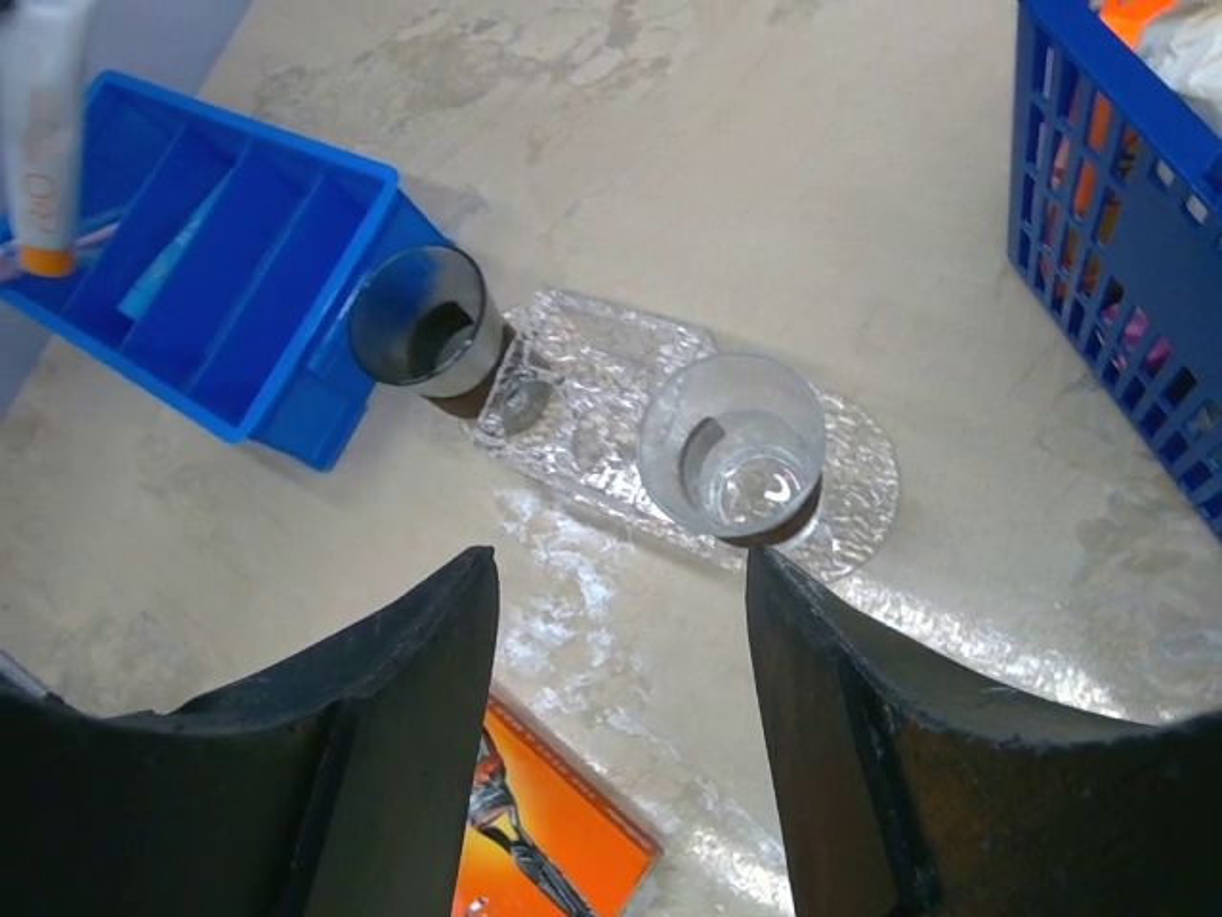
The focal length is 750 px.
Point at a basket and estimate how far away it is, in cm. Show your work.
Location: (235, 339)
Edge pixels: (160, 398), (281, 130)
Apparent size = √((281 - 160)² + (398 - 130)²) = 294 px
True size ≈ 20.0 cm
Distance = focal length · true size / apparent size = 750 · 20.0 / 294 = 51.0 cm
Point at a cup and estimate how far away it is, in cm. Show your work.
Location: (430, 333)
Edge pixels: (359, 288), (503, 353)
Apparent size = √((503 - 359)² + (353 - 288)²) = 158 px
True size ≈ 8.8 cm
Distance = focal length · true size / apparent size = 750 · 8.8 / 158 = 41.8 cm
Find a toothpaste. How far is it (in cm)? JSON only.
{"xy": [31, 157], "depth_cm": 41.9}
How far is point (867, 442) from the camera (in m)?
0.416
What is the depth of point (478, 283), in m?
0.405
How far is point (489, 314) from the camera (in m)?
0.387
